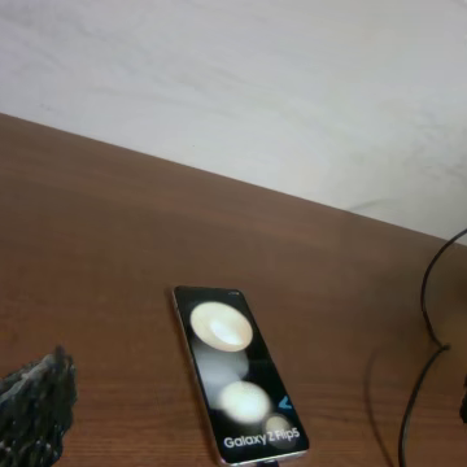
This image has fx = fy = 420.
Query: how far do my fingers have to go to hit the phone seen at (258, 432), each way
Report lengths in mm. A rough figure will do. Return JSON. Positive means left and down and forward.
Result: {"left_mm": 13, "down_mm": 180, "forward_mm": 131}
